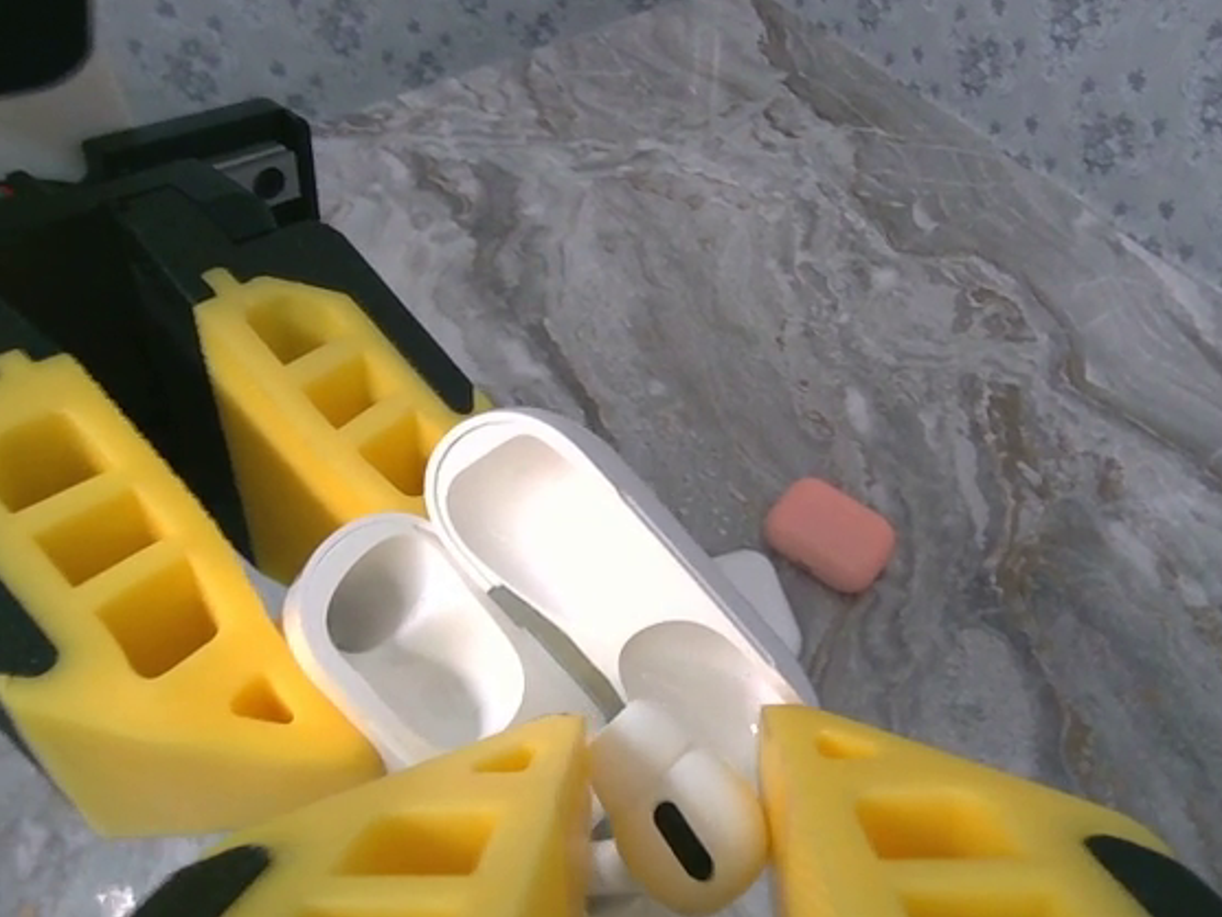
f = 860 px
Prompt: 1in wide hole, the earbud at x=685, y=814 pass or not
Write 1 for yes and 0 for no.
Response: 1

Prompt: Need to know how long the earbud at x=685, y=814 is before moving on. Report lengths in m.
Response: approx. 0.021m

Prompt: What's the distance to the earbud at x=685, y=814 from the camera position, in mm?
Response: approx. 84mm

